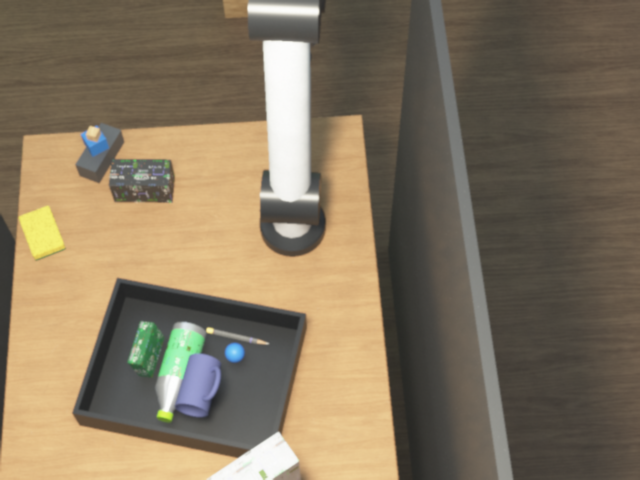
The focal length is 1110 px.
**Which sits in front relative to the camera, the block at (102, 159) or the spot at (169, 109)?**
The block at (102, 159), I think.

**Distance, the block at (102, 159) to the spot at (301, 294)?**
That's roughly 0.54 metres.

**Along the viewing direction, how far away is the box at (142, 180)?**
The box at (142, 180) sits about 2.41 metres away.

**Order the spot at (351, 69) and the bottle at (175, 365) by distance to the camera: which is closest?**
The bottle at (175, 365) is closest.

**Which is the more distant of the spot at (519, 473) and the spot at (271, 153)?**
The spot at (519, 473) is further.

